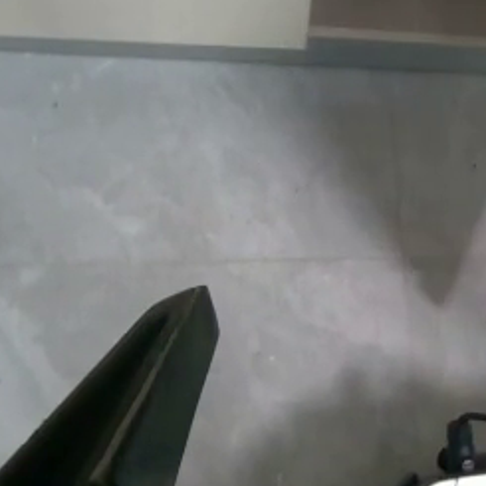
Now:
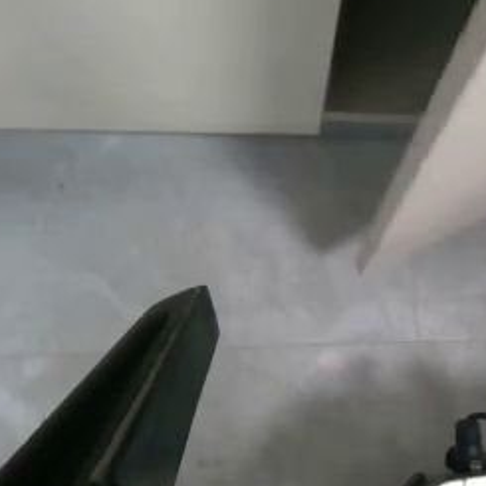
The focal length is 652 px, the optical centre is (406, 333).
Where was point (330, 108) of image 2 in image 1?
[315, 22]
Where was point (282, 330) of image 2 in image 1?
[272, 245]
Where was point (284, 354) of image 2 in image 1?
[274, 267]
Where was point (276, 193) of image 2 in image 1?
[265, 116]
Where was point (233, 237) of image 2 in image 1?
[223, 156]
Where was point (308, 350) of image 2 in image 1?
[297, 264]
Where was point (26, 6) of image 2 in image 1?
out of view
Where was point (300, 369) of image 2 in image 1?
[290, 282]
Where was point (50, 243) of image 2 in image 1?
[46, 158]
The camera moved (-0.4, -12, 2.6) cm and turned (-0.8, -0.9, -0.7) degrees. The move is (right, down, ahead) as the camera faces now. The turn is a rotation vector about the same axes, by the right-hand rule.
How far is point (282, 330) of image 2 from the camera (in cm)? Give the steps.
Same point in image 1: (272, 245)
Lens distortion: small
Without the rotation = (272, 245) rotated by (0.8, 0.9, 0.7) degrees = (284, 234)
Disparity in y = 234 - 330 = -96 px
Pixels from centre = 234 - 333 = -99 px
Depth = (focal length · move down - pixels from centre · move ahead) / disparity = (652 · (-12) - (-99) · 2.6) / (-96) = (-7824 - (-257.4)) / (-96) = -7566.6 / (-96) = 78.8 cm
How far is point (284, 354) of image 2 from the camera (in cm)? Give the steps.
Same point in image 1: (274, 267)
Lens distortion: small
Without the rotation = (274, 267) rotated by (0.8, 0.9, 0.7) degrees = (285, 256)
Disparity in y = 256 - 354 = -98 px
Pixels from centre = 256 - 333 = -77 px
Depth = (focal length · move down - pixels from centre · move ahead) / disparity = (652 · (-12) - (-77) · 2.6) / (-98) = (-7824 - (-200.2)) / (-98) = -7623.8 / (-98) = 77.8 cm
